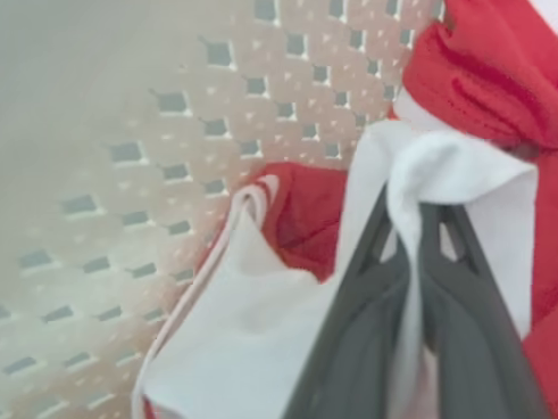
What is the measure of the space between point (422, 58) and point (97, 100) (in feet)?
0.326

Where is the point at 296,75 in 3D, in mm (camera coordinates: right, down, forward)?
(5, -34, 142)

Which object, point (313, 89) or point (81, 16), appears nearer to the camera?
point (81, 16)

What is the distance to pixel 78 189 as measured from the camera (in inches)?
4.80

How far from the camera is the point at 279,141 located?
0.512 feet

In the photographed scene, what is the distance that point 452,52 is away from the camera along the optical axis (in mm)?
163

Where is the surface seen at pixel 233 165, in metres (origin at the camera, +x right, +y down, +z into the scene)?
(-0.011, -0.012, 0.150)

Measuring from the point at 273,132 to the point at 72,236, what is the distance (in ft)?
0.176

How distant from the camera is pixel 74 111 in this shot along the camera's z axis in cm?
10.9

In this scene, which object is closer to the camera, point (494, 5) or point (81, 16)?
point (81, 16)

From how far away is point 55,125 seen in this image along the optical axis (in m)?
0.108

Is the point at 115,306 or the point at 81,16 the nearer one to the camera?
the point at 81,16

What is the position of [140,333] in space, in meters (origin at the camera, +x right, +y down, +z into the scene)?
(-0.037, 0.034, 0.167)

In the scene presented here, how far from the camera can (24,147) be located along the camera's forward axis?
0.107 metres

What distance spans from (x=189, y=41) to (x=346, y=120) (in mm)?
66

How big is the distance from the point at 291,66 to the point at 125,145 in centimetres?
4.4

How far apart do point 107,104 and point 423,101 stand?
0.096m

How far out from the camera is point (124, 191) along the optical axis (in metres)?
0.131

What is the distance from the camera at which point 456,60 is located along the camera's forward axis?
0.165 meters

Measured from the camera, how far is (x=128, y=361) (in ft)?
0.558
